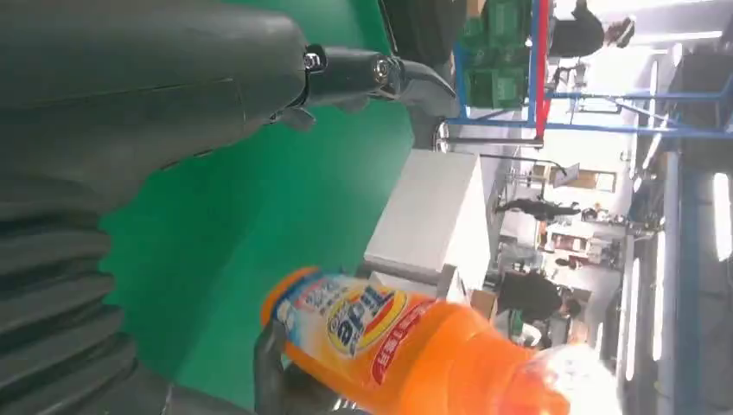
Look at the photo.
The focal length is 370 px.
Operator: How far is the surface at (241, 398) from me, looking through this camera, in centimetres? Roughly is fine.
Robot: Roughly 45 centimetres.
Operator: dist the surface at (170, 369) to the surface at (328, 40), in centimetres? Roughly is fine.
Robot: Roughly 48 centimetres.
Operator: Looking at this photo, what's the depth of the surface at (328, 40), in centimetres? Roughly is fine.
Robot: Roughly 55 centimetres.
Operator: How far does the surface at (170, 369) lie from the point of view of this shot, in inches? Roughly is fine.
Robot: Roughly 14 inches.
